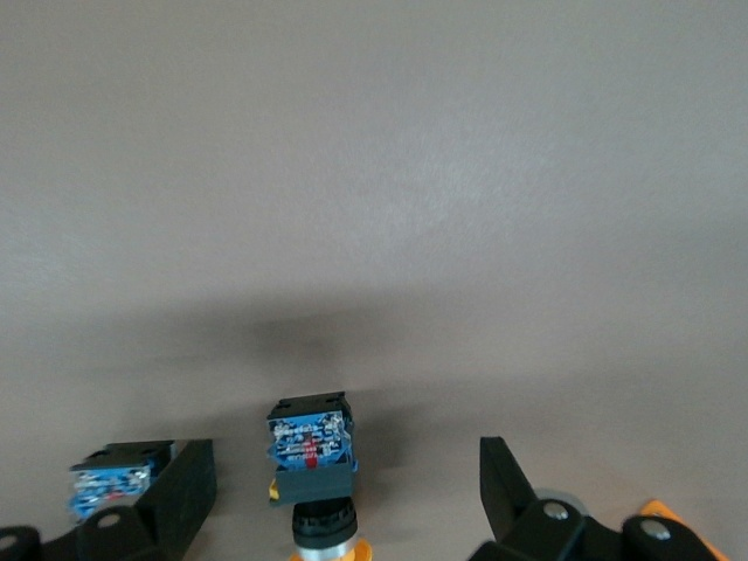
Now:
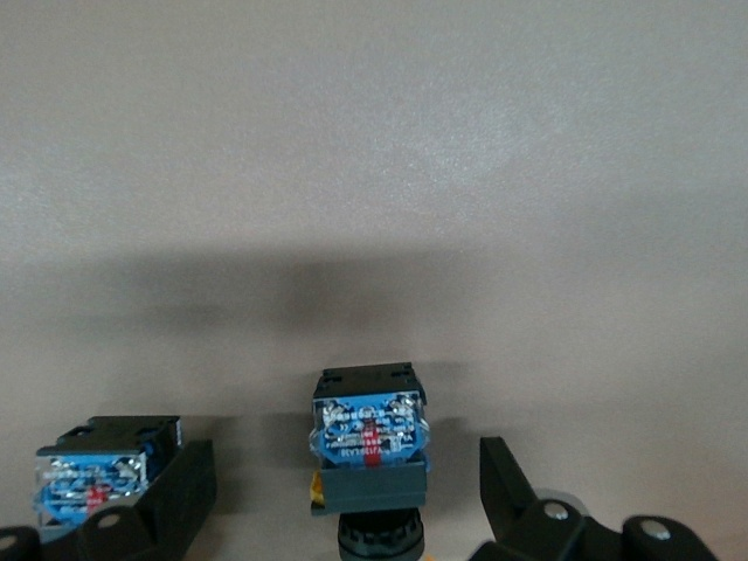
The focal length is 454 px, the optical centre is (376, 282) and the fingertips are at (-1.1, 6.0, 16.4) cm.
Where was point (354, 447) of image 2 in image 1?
[297, 454]
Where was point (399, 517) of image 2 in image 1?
[334, 505]
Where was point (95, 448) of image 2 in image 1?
[111, 463]
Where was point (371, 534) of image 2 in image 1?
[313, 519]
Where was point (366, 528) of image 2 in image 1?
[309, 515]
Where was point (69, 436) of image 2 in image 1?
[91, 457]
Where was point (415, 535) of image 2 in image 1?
[347, 519]
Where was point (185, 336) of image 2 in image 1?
[175, 378]
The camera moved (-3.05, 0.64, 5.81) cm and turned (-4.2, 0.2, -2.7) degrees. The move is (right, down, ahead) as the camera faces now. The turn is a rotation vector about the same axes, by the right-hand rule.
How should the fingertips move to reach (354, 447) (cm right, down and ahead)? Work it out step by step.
Same point in image 1: (297, 454)
Lens distortion: small
Corrected for the turn = (297, 454) rotated by (4.2, -0.2, 2.7) degrees = (290, 413)
Shift in x = 290 − 354 = -64 px
Pixels from centre = 290 − 376 = -86 px
Depth = (focal length × move right − pixels from centre × move ahead) ÷ shift = (454 × (-3.05) − (-86) × 5.81) ÷ (-64) = (-1384.7 − (-499.66)) ÷ (-64) = -885.04 ÷ (-64) = 13.8 cm
Right of the camera = (x − centre x) × depth ÷ focal length = (354 − 376) × 13.8 ÷ 454 = -0.7 cm
Down from the camera = (y − centre y) × depth ÷ focal length = (447 − 282) × 13.8 ÷ 454 = 5.0 cm
From the fingertips = (right, down, depth) − fingertips = (-0.7, 5.0, 13.8) − (-1.1, 6.0, 16.4) = (0.4, -1.0, -2.6) cm
Between the fingers? maybe
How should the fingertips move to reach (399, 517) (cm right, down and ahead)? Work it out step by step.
Same point in image 1: (334, 505)
Lens distortion: small
Corrected for the turn = (334, 505) rotated by (4.2, -0.2, 2.7) degrees = (324, 463)
Shift in x = 324 − 399 = -75 px
Pixels from centre = 324 − 376 = -52 px
Depth = (focal length × move right − pixels from centre × move ahead) ÷ shift = (454 × (-3.05) − (-52) × 5.81) ÷ (-75) = (-1384.7 − (-302.12)) ÷ (-75) = -1082.58 ÷ (-75) = 14.4 cm
Right of the camera = (x − centre x) × depth ÷ focal length = (399 − 376) × 14.4 ÷ 454 = 0.7 cm
Down from the camera = (y − centre y) × depth ÷ focal length = (517 − 282) × 14.4 ÷ 454 = 7.5 cm
From the fingertips = (right, down, depth) − fingertips = (0.7, 7.5, 14.4) − (-1.1, 6.0, 16.4) = (1.8, 1.5, -2.0) cm
Between the fingers? maybe
